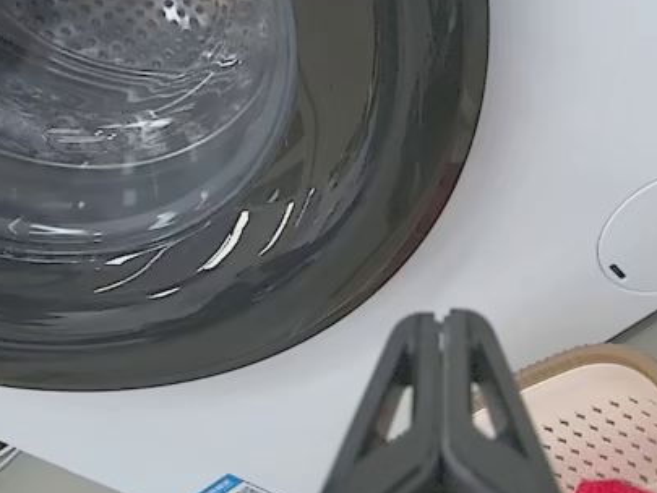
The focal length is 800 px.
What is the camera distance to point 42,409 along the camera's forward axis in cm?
65.8

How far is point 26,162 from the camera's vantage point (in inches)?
21.52

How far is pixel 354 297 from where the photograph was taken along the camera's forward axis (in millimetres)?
549

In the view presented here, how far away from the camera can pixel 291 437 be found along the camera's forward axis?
69.4 centimetres

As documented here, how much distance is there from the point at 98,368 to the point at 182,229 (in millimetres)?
125

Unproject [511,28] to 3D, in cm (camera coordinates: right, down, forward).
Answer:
(10.9, -13.0, 46.8)

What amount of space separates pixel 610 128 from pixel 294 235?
222 millimetres

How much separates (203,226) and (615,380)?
281 mm

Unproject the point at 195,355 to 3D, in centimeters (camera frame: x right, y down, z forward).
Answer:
(-9.2, 7.7, 57.3)

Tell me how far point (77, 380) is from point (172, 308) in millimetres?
96

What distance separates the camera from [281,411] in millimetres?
671

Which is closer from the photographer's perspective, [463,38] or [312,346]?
[463,38]

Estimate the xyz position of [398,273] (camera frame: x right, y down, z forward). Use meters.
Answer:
(0.051, 0.019, 0.581)

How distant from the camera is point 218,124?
51.1 centimetres

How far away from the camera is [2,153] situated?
54.4 cm

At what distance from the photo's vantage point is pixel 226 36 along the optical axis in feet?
1.600

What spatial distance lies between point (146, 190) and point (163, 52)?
9.0 cm

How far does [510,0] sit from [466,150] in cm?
9.0

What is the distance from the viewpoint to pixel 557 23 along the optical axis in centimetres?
46.9
